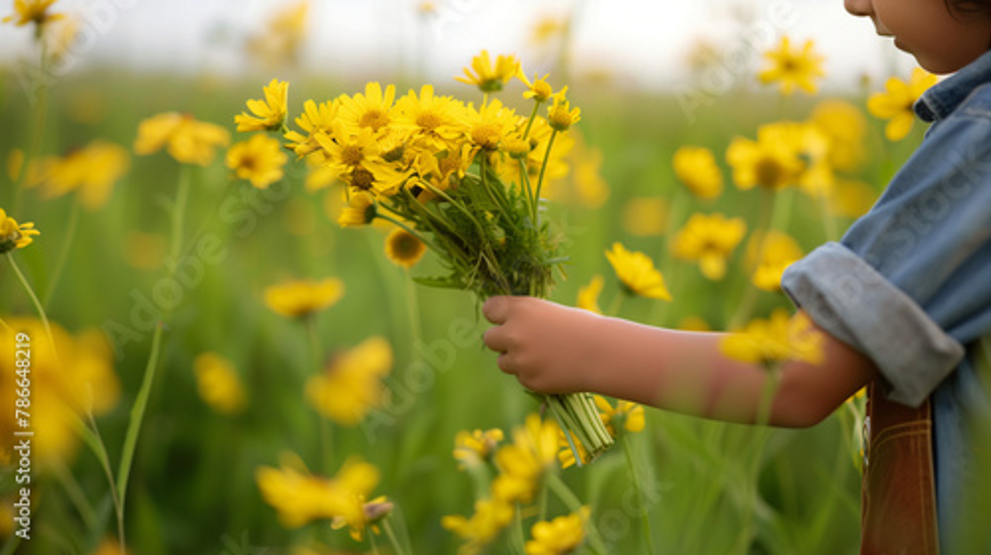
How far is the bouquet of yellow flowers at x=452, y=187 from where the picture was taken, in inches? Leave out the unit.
36.7
